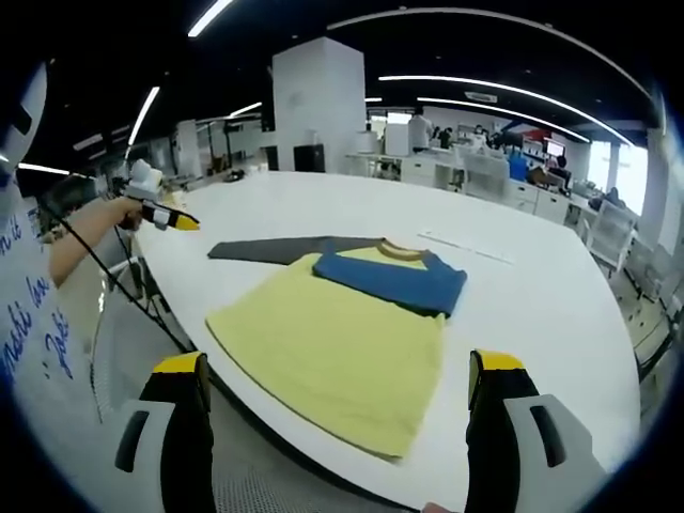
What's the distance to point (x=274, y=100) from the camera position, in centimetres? Its depth is about 277 cm.
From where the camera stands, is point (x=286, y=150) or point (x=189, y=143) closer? That's point (x=286, y=150).
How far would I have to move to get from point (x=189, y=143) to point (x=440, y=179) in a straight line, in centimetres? roughly 637 cm
